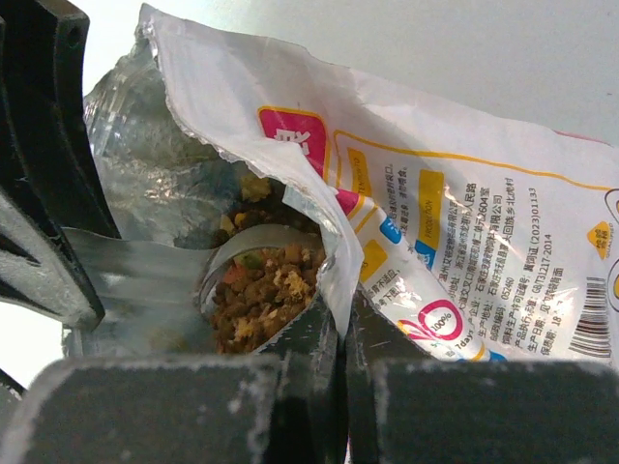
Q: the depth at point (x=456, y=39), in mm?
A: 294
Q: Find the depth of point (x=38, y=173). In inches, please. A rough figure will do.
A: 7
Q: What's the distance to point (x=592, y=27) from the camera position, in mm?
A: 279
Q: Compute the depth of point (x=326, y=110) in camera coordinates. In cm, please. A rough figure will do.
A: 17
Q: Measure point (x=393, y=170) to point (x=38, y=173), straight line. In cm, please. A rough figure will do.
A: 15
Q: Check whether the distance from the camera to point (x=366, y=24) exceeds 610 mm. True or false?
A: false
